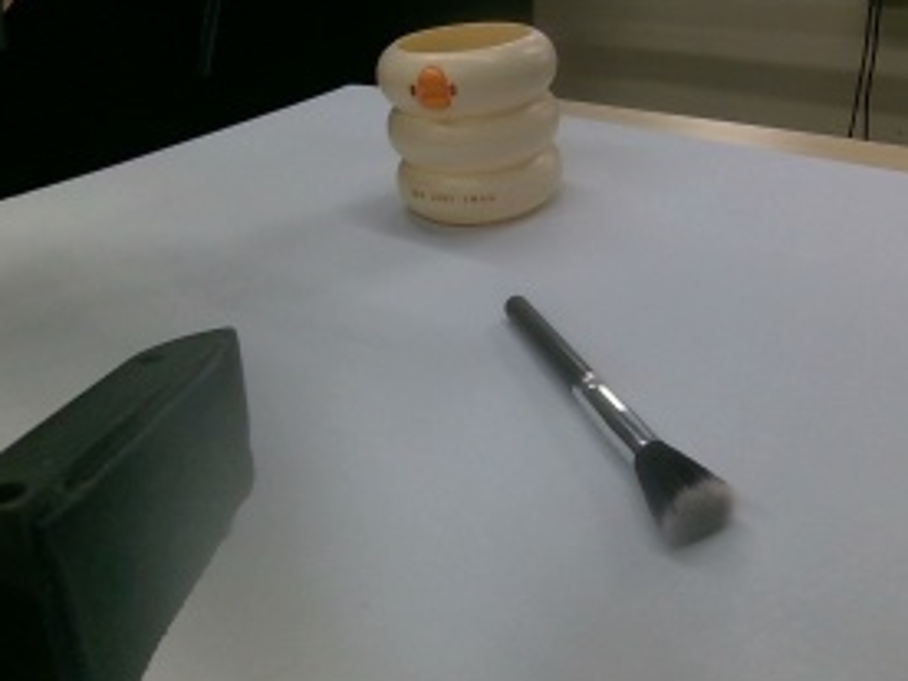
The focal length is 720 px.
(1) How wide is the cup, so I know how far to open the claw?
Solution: 9.6 centimeters
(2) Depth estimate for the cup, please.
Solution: 38.3 centimeters
